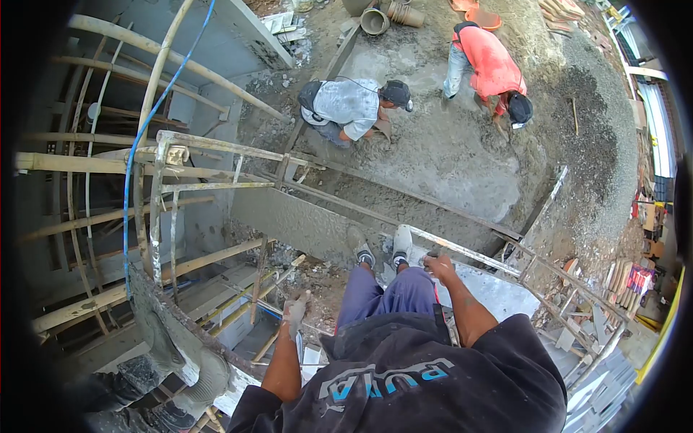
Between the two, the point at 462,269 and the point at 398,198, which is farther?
the point at 398,198

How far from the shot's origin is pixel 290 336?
474mm

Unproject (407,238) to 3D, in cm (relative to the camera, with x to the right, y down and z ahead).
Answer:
(31.5, 15.9, 122.5)

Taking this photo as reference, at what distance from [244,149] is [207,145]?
24.8 cm

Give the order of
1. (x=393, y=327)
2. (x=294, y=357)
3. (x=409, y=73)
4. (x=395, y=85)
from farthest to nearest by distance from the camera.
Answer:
1. (x=409, y=73)
2. (x=395, y=85)
3. (x=393, y=327)
4. (x=294, y=357)

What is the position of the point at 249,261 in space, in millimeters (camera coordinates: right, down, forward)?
(-1363, 682, 2684)

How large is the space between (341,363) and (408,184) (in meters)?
1.828

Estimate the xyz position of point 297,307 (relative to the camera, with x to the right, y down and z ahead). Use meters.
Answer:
(-0.148, 0.264, 0.550)

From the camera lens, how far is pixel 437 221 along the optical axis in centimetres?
210.2

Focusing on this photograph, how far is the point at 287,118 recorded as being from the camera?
90.78 inches

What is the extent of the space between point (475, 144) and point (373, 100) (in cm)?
124.7

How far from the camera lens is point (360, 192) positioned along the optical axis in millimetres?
2227

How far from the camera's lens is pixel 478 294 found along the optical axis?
1.222m

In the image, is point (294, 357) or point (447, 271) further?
point (447, 271)

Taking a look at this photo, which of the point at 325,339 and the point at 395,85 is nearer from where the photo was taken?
the point at 325,339

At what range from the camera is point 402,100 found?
4.042 feet

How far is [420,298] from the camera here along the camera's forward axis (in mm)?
631

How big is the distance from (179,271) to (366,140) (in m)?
1.805

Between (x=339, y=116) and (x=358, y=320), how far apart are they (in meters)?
1.231

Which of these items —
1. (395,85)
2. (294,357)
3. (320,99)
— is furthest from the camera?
(320,99)

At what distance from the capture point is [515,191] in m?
1.826

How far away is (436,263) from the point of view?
0.591m

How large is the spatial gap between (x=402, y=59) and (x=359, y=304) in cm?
223.6
